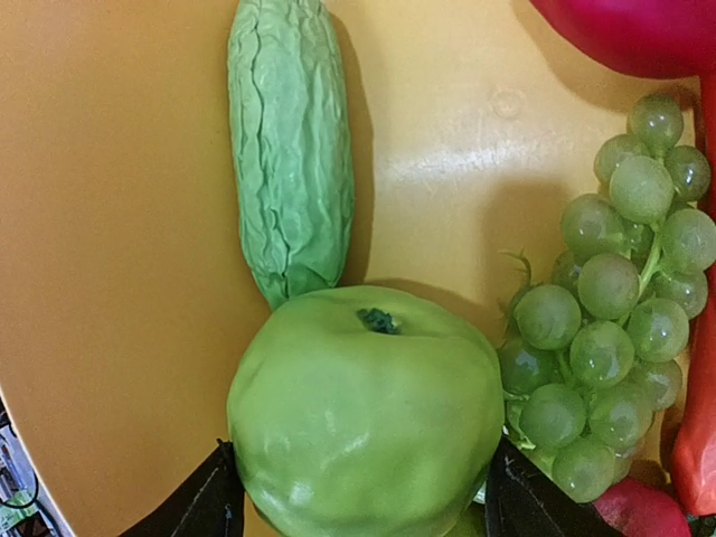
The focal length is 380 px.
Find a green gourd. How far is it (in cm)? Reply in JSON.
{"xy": [286, 83], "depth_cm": 10.1}
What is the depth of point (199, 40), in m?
0.108
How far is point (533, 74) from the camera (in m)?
0.111
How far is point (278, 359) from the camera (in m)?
0.080
